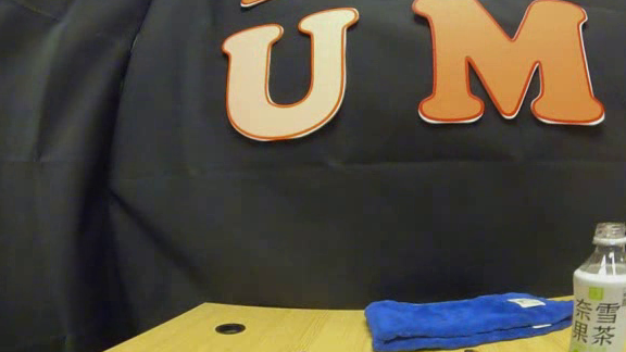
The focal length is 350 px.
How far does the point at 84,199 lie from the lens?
696mm

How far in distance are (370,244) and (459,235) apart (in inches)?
6.97

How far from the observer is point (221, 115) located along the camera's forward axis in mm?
788

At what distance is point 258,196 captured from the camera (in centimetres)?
74.8

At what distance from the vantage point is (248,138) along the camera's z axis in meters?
0.763

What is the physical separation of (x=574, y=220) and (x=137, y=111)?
1053 mm

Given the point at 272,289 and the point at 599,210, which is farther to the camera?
the point at 272,289

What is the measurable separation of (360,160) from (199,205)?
15.55 inches

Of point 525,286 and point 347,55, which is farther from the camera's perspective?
point 347,55

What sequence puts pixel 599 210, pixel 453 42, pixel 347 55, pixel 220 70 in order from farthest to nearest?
pixel 220 70 → pixel 347 55 → pixel 453 42 → pixel 599 210

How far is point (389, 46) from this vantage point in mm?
667

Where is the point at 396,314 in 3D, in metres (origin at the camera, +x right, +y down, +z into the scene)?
(0.133, 0.264, 0.527)

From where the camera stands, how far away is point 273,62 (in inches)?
30.23

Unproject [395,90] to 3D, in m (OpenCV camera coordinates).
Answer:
(0.156, -0.195, 0.659)

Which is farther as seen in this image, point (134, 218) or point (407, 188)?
point (134, 218)

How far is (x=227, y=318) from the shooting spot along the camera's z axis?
2.178 ft

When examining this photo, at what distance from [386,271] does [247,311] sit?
331 millimetres

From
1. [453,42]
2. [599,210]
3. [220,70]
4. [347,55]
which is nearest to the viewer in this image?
[599,210]

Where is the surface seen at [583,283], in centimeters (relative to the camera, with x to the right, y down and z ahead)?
(20.4, 9.0, 19.5)

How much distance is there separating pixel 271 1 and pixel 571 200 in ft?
2.817

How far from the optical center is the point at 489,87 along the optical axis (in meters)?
0.584

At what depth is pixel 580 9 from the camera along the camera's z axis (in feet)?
1.633

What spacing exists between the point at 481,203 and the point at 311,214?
34.0cm
